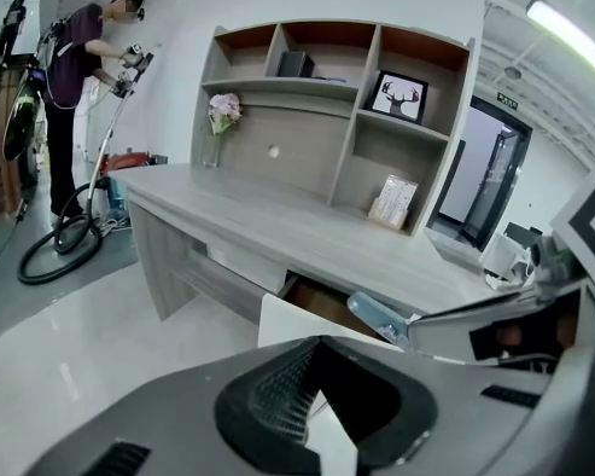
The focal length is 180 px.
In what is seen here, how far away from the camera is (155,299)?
0.71m

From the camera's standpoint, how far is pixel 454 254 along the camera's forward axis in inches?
94.42

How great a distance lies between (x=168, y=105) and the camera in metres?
0.92

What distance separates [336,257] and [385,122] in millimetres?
405

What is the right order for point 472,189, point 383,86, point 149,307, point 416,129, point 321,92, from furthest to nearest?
point 472,189 → point 149,307 → point 321,92 → point 383,86 → point 416,129

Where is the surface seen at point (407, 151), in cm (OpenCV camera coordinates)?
(33.6, -27.5, 48.2)

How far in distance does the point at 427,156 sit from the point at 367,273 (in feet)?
1.59

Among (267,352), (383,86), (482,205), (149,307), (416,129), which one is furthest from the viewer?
(482,205)

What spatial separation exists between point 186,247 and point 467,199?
446.0 centimetres

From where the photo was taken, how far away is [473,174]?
8.389ft

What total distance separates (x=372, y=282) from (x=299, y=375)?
0.17 m

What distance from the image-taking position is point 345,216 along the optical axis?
460 mm

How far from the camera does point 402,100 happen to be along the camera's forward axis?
1.293ft

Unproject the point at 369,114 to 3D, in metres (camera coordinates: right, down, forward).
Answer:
(0.176, -0.316, 0.391)

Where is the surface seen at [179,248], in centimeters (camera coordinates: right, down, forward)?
(-53.5, 4.1, 75.6)

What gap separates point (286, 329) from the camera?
9.01 inches

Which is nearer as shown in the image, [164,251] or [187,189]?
[187,189]

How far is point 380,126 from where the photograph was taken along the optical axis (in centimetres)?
45.3

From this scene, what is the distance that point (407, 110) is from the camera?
387 mm

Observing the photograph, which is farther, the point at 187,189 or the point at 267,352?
the point at 187,189

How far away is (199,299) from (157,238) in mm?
473

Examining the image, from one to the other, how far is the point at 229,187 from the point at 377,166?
45.4 centimetres

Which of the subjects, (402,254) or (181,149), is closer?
(402,254)
